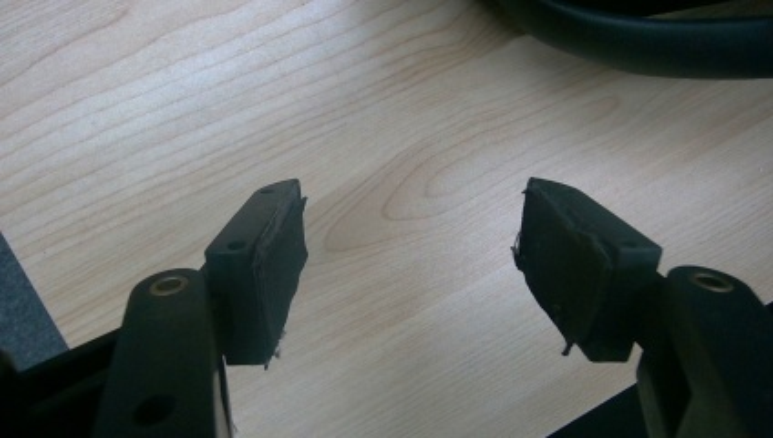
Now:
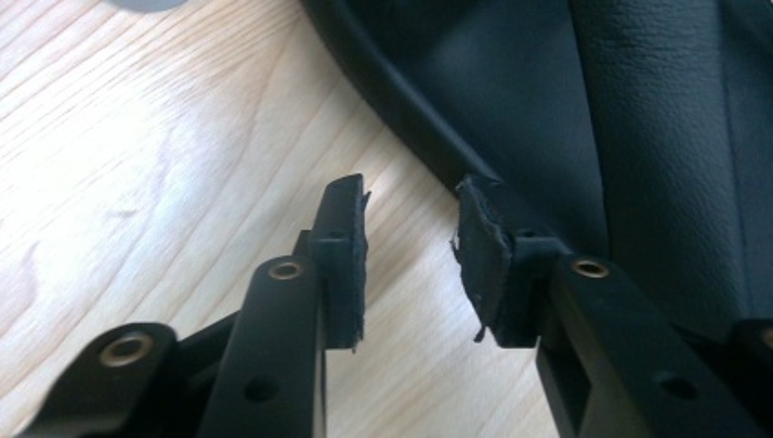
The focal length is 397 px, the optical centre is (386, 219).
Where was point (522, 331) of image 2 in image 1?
on the gripper
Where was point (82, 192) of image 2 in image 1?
out of view
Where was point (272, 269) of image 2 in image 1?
on the gripper
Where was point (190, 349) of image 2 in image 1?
on the gripper
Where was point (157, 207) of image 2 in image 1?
out of view
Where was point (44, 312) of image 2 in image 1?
out of view
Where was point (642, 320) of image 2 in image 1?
on the gripper
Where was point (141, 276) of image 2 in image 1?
out of view
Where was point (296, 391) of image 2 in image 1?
on the gripper
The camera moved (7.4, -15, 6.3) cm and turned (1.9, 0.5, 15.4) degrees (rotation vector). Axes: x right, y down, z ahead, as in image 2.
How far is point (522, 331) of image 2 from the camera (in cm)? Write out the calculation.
Same point in image 1: it moves with the camera, so can't triangulate
Estimated depth ~ 8.1 cm
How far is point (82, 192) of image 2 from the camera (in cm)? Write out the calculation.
Same point in image 1: out of view, so can't triangulate
Estimated depth ~ 12.4 cm
